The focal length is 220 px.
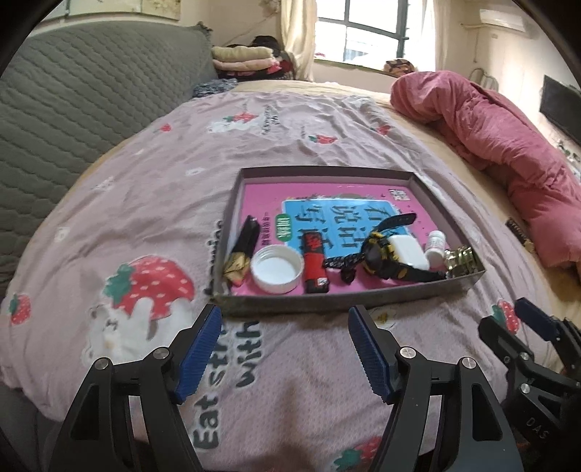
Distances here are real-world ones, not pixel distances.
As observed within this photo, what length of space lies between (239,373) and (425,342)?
182mm

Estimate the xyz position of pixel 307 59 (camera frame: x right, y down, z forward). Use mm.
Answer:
(220, -2073, 1789)

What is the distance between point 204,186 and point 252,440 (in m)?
0.348

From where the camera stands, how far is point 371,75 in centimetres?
210.3

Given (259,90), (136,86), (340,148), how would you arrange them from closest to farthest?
(340,148), (136,86), (259,90)

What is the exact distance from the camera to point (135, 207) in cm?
29.6

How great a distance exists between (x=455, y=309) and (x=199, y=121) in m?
0.765

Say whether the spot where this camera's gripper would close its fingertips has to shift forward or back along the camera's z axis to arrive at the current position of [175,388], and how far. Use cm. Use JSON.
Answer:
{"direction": "back", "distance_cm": 7.3}

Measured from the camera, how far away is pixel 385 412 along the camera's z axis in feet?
0.459

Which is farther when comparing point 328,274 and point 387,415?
point 328,274

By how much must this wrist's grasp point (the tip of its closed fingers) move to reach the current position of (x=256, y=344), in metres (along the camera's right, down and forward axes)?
(-0.026, 0.049, 0.052)

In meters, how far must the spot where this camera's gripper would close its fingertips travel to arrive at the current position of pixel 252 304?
0.064

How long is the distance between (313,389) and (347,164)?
39.5 centimetres

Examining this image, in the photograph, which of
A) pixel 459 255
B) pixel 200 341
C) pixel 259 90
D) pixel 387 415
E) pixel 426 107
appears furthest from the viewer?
pixel 259 90

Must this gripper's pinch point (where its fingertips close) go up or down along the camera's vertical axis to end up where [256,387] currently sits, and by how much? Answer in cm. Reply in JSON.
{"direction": "down", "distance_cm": 7.9}

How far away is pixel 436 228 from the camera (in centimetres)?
28.1

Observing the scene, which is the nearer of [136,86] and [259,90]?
[136,86]

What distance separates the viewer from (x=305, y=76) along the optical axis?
6.363 ft

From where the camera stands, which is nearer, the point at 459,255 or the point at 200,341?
the point at 200,341

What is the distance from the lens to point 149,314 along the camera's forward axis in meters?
0.188

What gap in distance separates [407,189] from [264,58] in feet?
5.783

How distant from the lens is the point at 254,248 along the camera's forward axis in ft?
0.834

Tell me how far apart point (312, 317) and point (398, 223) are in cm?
17.9

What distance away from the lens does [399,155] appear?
485 millimetres

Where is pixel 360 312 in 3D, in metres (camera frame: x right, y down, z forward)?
(0.037, 0.032, 0.106)

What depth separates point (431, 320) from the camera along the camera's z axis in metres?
0.199

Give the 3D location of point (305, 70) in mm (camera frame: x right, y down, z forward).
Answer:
(206, -1961, 1894)
